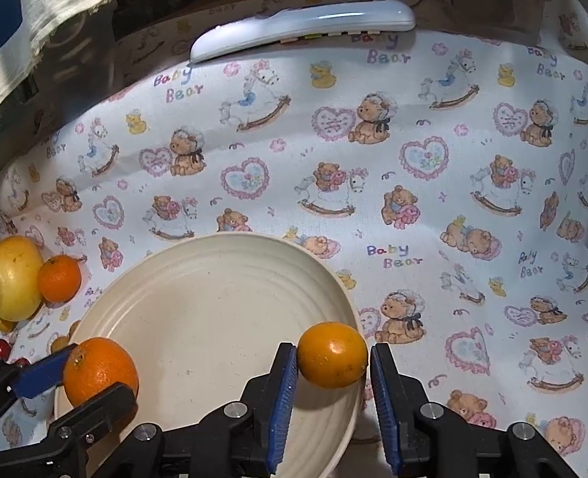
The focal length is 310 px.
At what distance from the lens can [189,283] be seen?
0.211m

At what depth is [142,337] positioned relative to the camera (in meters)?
0.182

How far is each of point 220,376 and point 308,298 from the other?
6.8 centimetres

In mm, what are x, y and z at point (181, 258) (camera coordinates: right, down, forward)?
(-84, 13, 217)

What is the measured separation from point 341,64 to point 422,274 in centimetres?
14.5

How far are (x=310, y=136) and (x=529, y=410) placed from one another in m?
0.217

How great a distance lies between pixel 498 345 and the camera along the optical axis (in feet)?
0.491

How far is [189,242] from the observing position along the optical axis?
8.60 inches

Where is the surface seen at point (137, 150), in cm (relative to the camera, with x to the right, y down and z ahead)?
(-11.8, -6.8, 20.4)

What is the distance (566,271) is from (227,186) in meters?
0.297

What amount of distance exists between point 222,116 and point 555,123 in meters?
0.243

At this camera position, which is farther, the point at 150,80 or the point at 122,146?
the point at 122,146

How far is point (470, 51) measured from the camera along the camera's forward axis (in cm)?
15.3

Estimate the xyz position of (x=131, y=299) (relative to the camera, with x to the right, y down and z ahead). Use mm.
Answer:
(-122, 41, 203)

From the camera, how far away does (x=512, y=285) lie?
0.197 meters

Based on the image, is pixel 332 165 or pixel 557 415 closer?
pixel 557 415

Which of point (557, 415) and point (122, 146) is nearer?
point (557, 415)

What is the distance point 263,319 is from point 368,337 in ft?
0.203

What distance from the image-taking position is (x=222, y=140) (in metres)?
0.204

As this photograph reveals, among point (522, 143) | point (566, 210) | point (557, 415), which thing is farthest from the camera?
point (566, 210)

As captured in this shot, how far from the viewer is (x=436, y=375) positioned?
13.2 cm

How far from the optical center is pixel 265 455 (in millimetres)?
60

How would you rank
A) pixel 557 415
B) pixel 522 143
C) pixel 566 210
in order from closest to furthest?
pixel 557 415
pixel 522 143
pixel 566 210
